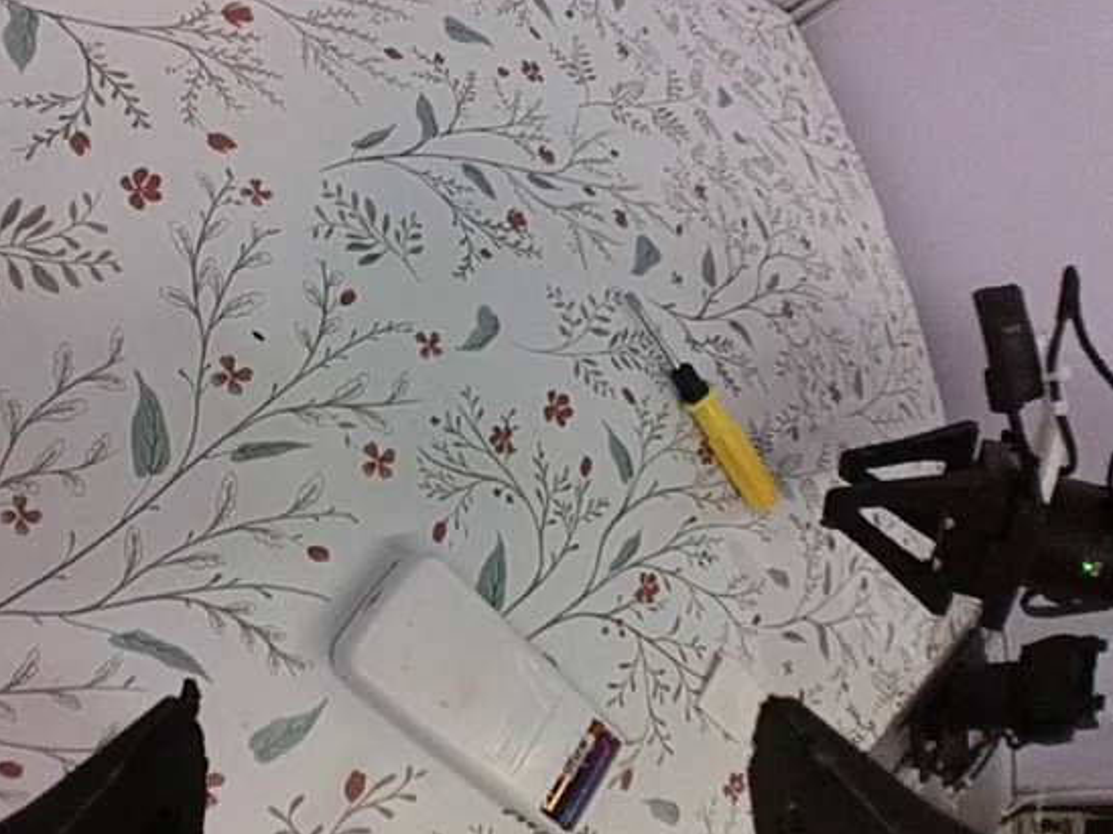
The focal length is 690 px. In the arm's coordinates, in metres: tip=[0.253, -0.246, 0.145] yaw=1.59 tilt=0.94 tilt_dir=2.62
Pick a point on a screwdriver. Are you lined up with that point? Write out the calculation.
Screwdriver: at (728, 439)
Going straight down, the gripper lands at: (232, 664)
Offset right in the picture ≈ 0.244 m
Offset up in the picture ≈ 0.105 m
Picture right, in the arm's axes = (cos(yaw), sin(yaw)) = (cos(1.59), sin(1.59)) = (-0.019, 1.000)
Picture up, in the arm's axes = (-sin(yaw), cos(yaw)) = (-1.000, -0.019)
Move = offset right × picture right + offset up × picture up = 0.244 × (-0.019, 1.000) + 0.105 × (-1.000, -0.019) = (-0.110, 0.242) m
Target = tip + move = (0.253, -0.246) + (-0.110, 0.242) = (0.143, -0.004) m
Length of the move = √((-0.110)² + 0.242²) = 0.266 m
Lined up (within 0.02 m)? 0.266 ≥ 0.02, so no
